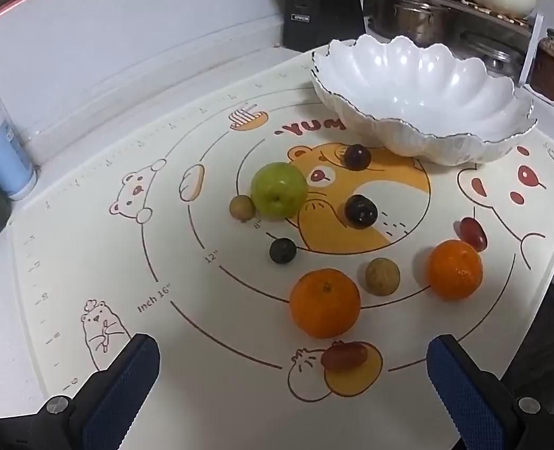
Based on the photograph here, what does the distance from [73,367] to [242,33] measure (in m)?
0.58

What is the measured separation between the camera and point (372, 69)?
426 millimetres

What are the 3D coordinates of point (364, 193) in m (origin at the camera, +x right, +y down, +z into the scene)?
(0.084, -0.031, 0.304)

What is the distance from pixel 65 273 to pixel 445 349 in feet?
1.05

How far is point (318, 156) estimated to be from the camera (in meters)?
0.34

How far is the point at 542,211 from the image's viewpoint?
0.27 meters

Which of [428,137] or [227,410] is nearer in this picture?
[227,410]

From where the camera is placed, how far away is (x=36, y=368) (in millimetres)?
207

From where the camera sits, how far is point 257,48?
57.4 cm

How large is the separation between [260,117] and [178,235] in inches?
7.93

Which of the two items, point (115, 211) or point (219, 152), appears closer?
point (115, 211)

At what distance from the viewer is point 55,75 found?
0.36 m

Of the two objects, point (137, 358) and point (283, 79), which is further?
point (283, 79)

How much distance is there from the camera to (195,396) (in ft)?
0.64

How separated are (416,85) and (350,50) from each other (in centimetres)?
11.2

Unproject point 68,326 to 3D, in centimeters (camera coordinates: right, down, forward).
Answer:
(-18.6, 8.6, 23.4)

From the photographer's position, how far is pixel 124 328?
232mm
